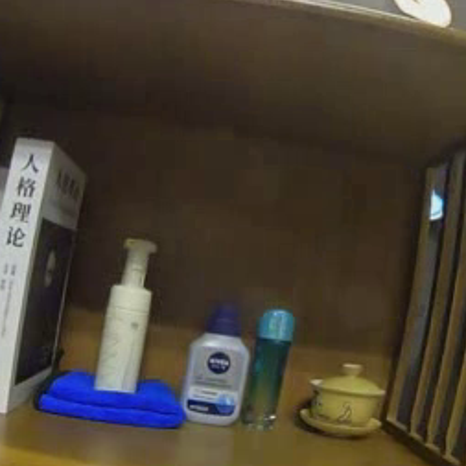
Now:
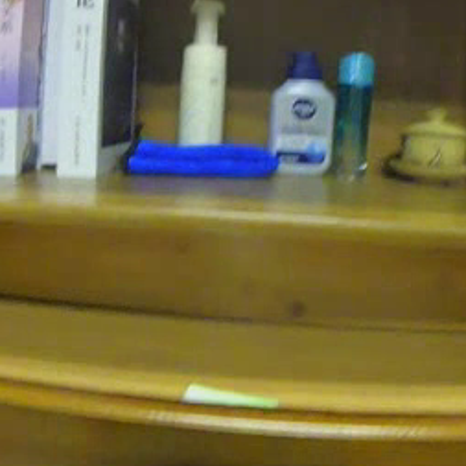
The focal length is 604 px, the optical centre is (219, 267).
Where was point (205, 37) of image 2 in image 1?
[132, 277]
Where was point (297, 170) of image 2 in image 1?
[206, 420]
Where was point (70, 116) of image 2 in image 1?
out of view
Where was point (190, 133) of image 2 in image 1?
[107, 374]
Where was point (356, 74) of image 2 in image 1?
[276, 330]
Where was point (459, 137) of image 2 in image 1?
[370, 394]
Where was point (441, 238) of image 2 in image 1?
out of view
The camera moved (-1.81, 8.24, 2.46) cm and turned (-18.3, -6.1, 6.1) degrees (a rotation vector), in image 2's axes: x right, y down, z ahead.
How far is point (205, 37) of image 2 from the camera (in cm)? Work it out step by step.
Match in image 1: (132, 277)
Lens distortion: too large to triangulate
Depth by eye ≈ 57.0 cm
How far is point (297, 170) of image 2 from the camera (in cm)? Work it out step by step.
Match in image 1: (206, 420)
Lens distortion: too large to triangulate
Depth by eye ≈ 58.8 cm
